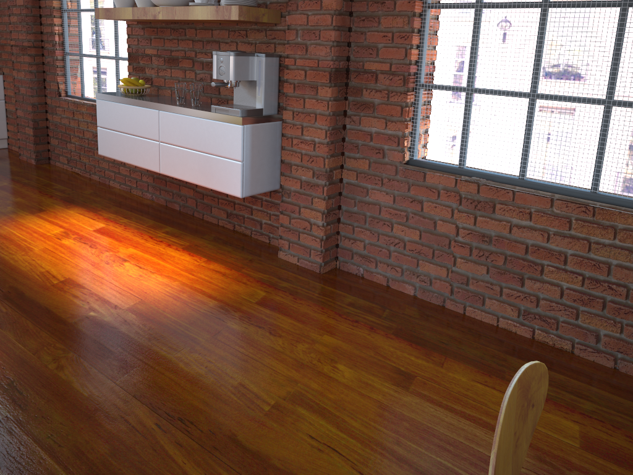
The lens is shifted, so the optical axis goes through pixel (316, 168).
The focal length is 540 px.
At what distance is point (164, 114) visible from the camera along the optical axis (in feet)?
11.7

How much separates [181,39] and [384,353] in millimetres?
2641

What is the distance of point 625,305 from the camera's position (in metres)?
2.26

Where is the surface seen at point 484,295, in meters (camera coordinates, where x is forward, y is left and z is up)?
(2.66, -0.82, -0.62)

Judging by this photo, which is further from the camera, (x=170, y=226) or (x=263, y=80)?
(x=170, y=226)

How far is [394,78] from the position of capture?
2.80 m

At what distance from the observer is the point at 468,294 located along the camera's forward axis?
8.87ft

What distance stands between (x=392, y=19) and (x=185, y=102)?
64.1 inches

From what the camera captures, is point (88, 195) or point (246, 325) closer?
point (246, 325)

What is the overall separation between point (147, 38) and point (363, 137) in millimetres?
2116

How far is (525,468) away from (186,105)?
273 cm

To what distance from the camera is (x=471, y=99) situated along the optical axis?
2.65m

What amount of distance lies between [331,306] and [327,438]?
96 cm

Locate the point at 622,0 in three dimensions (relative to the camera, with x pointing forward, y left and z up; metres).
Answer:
(2.18, -1.23, 0.67)

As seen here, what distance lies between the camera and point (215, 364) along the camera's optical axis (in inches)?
87.0

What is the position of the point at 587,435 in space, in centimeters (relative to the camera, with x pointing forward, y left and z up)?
(190, -94, -93)

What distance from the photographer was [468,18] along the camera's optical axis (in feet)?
21.4

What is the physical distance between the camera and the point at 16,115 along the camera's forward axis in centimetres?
557

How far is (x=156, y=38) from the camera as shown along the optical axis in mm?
4086

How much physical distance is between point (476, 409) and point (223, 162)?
76.0 inches

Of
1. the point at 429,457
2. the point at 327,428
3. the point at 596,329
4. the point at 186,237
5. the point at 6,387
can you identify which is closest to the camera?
the point at 429,457

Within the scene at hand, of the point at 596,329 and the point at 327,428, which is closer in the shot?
the point at 327,428

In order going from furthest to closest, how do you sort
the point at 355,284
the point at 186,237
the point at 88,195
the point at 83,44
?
the point at 83,44 > the point at 88,195 > the point at 186,237 > the point at 355,284
